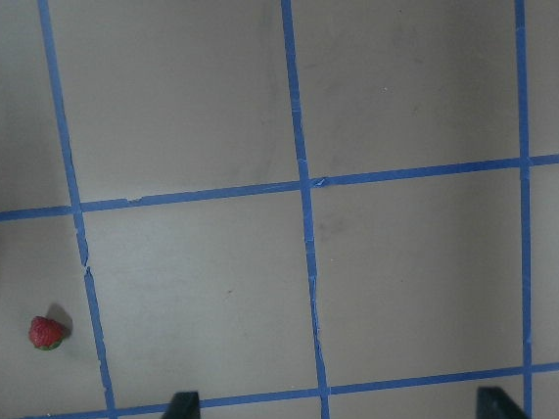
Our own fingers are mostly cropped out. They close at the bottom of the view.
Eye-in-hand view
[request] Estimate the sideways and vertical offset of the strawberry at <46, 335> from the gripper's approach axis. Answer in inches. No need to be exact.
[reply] 11 inches left / 3 inches down.
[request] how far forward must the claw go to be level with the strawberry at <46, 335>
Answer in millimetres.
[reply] 307 millimetres.
